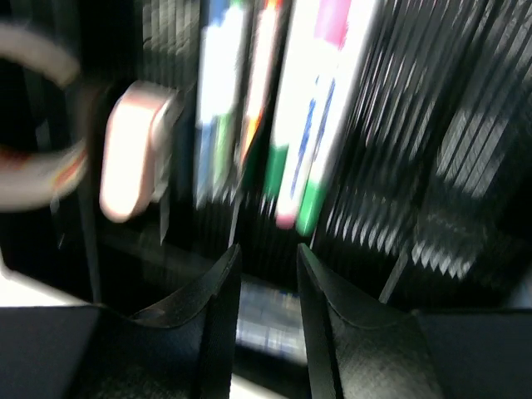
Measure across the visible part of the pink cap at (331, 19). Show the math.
True span ≈ 1.3 cm
Endpoints: (317, 17), (346, 23)
Apparent span = √((346 - 317)² + (23 - 17)²) = 30 px
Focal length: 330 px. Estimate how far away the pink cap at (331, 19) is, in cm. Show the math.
Depth = focal length · true span / apparent span = 330 · 1.3 / 30 = 14.3 cm
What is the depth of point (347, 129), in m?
0.167
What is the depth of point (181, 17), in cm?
17.3
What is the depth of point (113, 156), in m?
0.184
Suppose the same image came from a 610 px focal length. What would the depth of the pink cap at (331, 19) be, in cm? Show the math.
Depth = focal length · true span / apparent span = 610 · 1.3 / 30 = 26.4 cm
